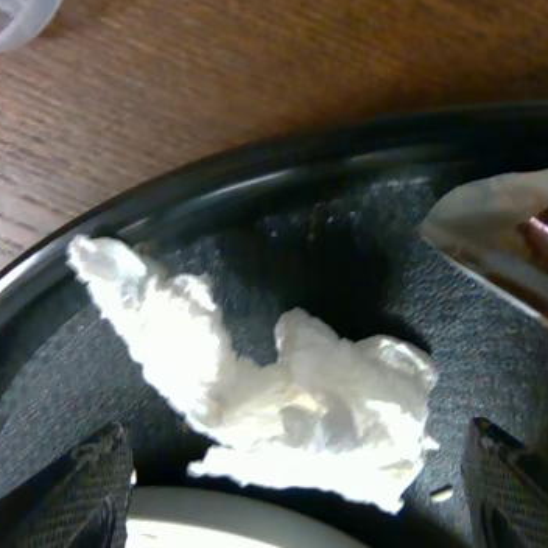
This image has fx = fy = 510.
Operator: Can you say whether the gripper must move left to come in line with the brown wrapper at <547, 231>, which is not moving?
Robot: No.
Operator: If the robot picked up the white tissue at <312, 418>, which horizontal direction would it need to carry it to reach the brown wrapper at <547, 231>?
Robot: Right.
Operator: in the photo, does the brown wrapper at <547, 231> have to go down or up to get to the white tissue at <312, 418>?
Robot: Down.
